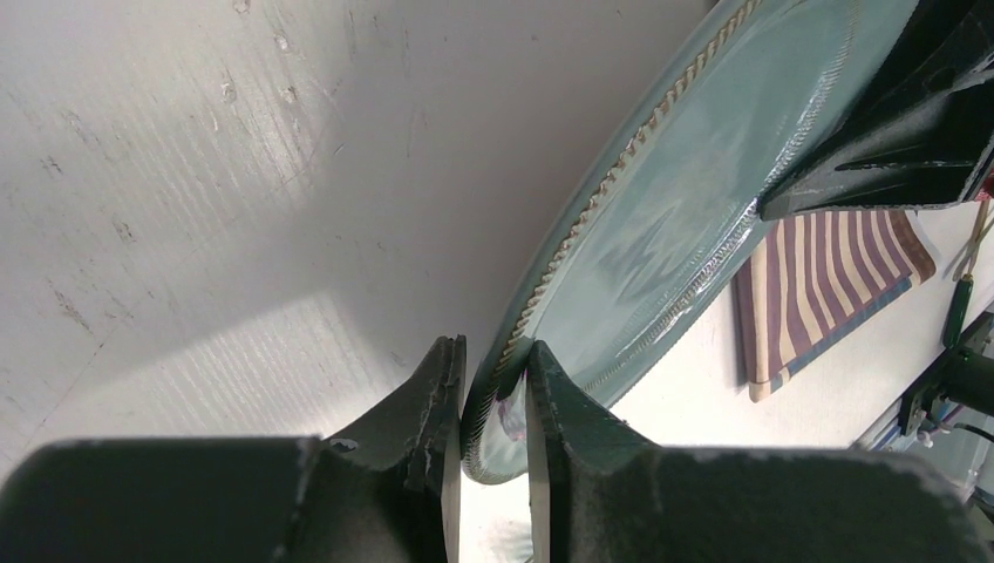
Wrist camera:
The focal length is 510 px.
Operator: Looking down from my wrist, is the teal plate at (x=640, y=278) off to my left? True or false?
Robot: False
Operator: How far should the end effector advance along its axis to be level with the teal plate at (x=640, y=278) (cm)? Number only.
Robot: 6
